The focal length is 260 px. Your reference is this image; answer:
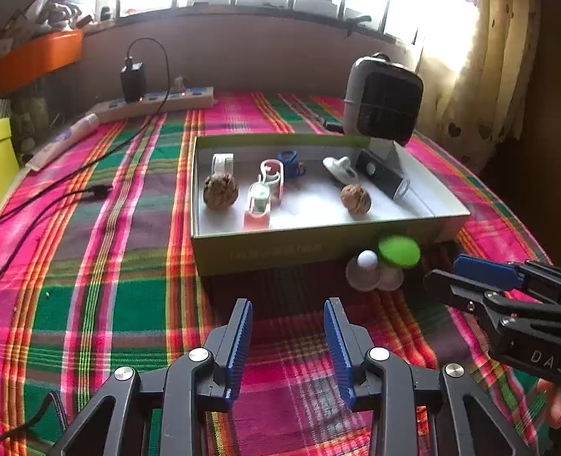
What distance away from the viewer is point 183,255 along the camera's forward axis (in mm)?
171

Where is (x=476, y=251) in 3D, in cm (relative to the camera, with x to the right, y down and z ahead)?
(20.8, 2.2, 21.3)

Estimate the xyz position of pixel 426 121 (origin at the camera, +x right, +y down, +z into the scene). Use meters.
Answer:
(0.477, -0.357, 0.694)

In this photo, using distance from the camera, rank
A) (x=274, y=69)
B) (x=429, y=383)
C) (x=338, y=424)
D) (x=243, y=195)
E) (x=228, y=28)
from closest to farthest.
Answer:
1. (x=429, y=383)
2. (x=338, y=424)
3. (x=243, y=195)
4. (x=228, y=28)
5. (x=274, y=69)

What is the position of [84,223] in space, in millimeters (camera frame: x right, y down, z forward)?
(-177, -6, 182)

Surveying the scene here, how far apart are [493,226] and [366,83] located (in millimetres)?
261

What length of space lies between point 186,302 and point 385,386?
124 mm

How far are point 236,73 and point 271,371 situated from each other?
1.989 feet

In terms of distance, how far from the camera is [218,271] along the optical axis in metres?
0.157

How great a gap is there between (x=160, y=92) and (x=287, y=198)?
0.389 metres

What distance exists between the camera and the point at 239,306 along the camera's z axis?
0.109 m

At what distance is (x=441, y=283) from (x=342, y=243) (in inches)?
2.78

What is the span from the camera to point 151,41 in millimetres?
411

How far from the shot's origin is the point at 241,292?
0.513ft

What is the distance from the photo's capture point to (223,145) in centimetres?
24.9

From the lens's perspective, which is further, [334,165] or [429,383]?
[334,165]

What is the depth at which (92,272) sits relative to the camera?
14.9 centimetres

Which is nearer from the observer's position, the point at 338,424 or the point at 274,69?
the point at 338,424

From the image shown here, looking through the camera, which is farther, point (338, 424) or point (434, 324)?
point (434, 324)

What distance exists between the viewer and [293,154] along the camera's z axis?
248 millimetres

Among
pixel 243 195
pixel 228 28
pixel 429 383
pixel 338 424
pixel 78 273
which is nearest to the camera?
pixel 429 383

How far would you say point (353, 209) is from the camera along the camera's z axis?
0.213 metres

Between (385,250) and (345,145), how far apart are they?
17.0 centimetres
